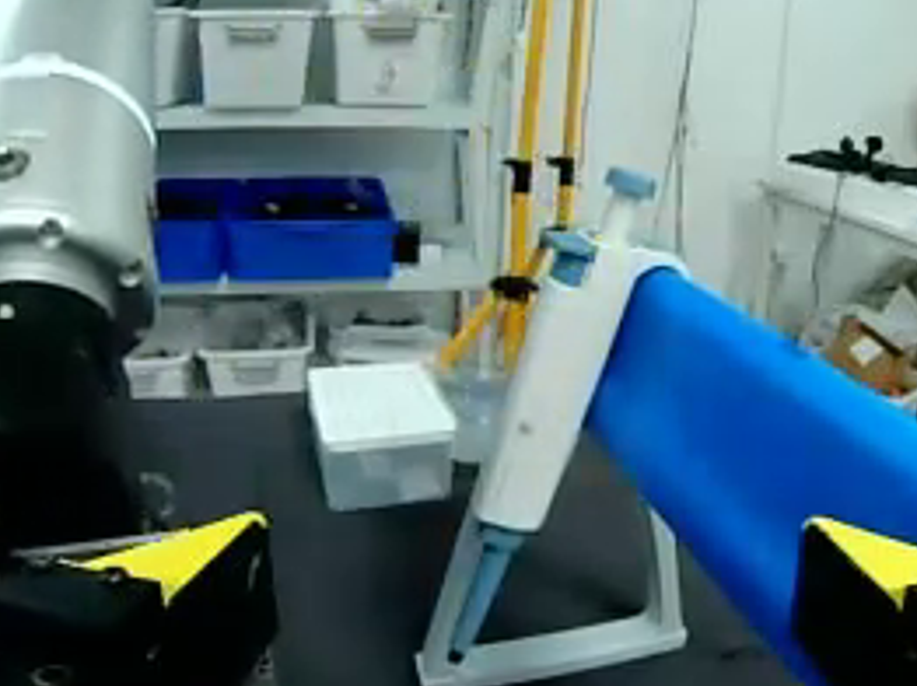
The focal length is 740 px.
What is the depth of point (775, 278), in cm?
280.4
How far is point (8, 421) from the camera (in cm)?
11.8
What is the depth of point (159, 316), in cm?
193.0
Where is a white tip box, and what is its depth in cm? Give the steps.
Pixel: (379, 414)
Edge pixels: (315, 441), (451, 430)
Size in pixels = sqrt((451 - 315)^2 + (441 - 430)^2) = 136 px
True size ≈ 10.3 cm
Depth = focal length * true size / size in pixels = 740 * 10.3 / 136 = 56.0 cm
